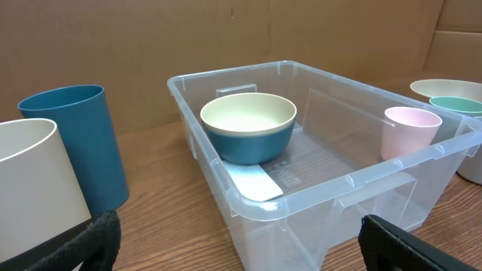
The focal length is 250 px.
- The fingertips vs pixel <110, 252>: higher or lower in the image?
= higher
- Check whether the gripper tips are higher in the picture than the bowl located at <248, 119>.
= no
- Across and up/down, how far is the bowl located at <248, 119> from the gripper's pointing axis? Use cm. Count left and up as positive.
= [-1.3, -10.7]
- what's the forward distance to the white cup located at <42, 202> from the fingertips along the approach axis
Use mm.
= 88
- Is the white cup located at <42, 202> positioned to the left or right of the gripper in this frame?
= left
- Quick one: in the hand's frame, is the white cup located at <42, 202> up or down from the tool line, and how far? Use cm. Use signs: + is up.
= -6.8
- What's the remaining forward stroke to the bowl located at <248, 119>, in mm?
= 368
